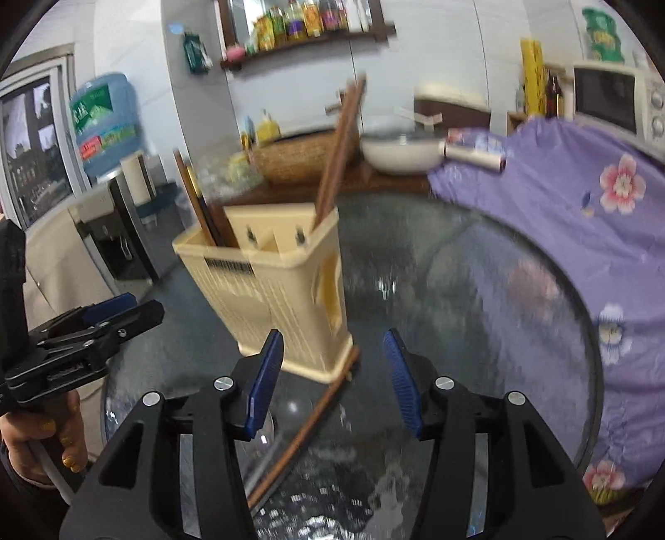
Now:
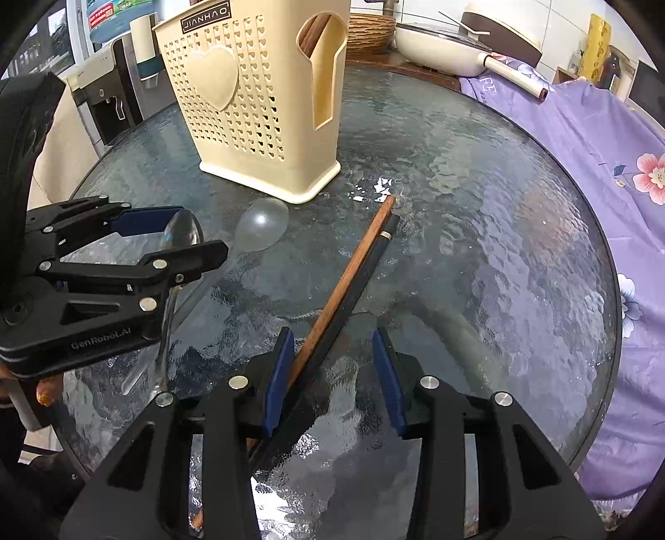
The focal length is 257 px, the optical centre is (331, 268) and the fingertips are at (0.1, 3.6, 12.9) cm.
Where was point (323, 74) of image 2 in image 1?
[327, 284]
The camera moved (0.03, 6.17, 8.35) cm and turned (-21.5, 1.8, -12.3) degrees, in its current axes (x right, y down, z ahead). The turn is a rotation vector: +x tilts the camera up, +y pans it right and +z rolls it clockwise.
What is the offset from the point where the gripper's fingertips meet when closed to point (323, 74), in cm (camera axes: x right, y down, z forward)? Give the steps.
Match in image 1: (327, 284)
Lens distortion: too large to triangulate
Depth by eye ≈ 12.8 cm
Right of the camera ≈ -0.5 cm
Down from the camera ≈ -12.3 cm
From the fingertips = (right, down, depth) - fingertips = (-0.5, -12.3, 12.8) - (0.1, 3.6, 12.9) = (-0.6, -15.9, -0.1) cm
If I closed now, would that point be between the fingertips? no
